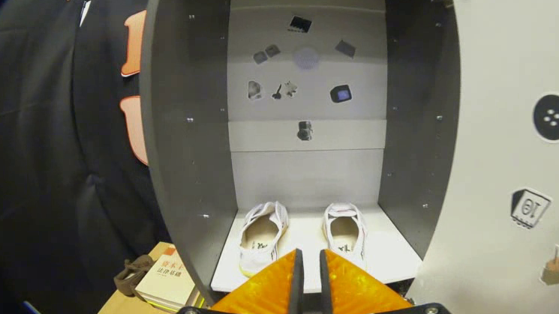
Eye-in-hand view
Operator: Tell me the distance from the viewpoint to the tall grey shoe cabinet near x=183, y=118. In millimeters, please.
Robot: 293 mm
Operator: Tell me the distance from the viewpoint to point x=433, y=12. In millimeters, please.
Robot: 241 mm
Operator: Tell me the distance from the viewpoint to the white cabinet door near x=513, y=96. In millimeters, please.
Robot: 130 mm
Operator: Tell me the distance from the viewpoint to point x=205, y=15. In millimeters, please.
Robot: 316 mm
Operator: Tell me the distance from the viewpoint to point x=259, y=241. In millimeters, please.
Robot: 352 mm
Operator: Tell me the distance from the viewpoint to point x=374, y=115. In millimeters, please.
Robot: 506 mm
